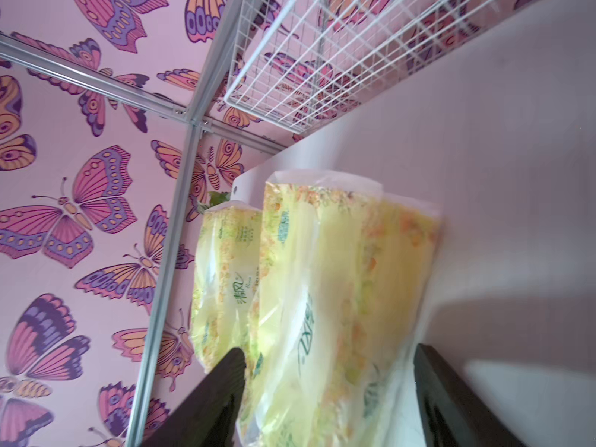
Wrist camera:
Operator: Tell me whether the yellow tissue pack near [228, 239] is left or right of the end effector.
Robot: left
Operator: Distance of the yellow tissue pack near [228, 239] from the lens? (in metres) Digits only.
Robot: 0.203
